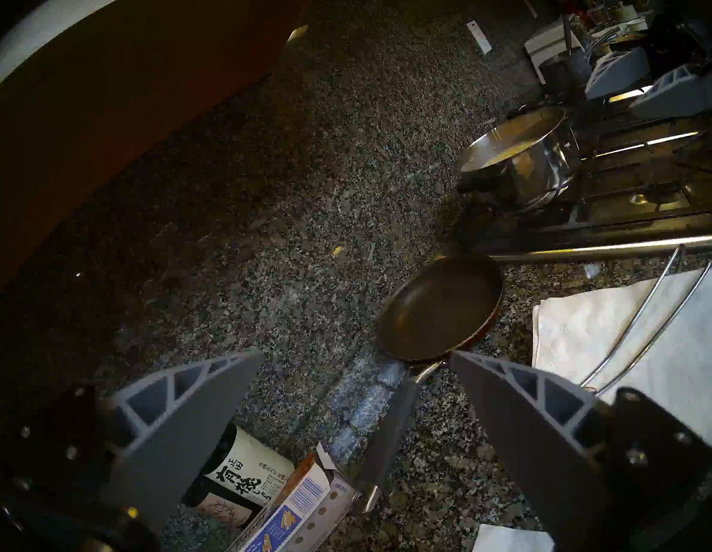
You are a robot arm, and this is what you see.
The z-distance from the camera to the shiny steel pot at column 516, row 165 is 39.9 cm.
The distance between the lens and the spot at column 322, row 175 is 50.4 cm.
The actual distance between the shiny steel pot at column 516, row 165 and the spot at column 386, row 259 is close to 27.7 cm.
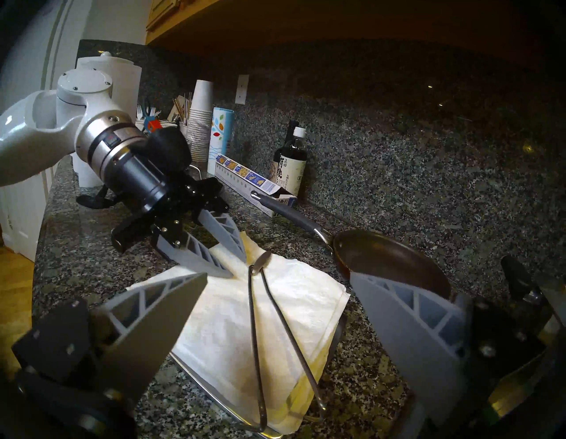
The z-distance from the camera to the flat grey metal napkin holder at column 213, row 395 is 15.2 cm.
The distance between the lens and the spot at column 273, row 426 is 12.8 cm.
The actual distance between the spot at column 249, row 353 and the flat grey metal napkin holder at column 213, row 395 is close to 5.0 cm.
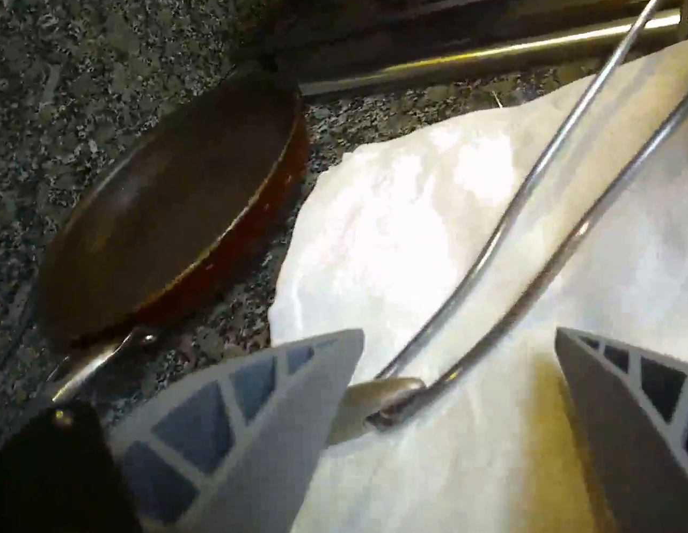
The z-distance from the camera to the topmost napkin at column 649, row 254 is 11.7 cm.
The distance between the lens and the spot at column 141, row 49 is 46.7 cm.
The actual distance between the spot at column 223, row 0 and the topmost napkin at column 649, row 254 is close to 52.7 cm.
